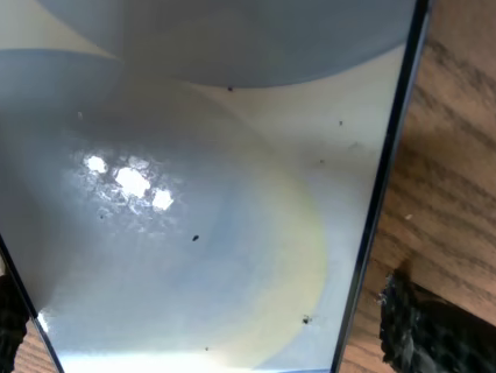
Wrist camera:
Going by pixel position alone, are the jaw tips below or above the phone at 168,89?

below

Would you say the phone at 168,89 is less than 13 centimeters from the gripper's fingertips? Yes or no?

yes

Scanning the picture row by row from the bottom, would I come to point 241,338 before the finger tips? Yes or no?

yes

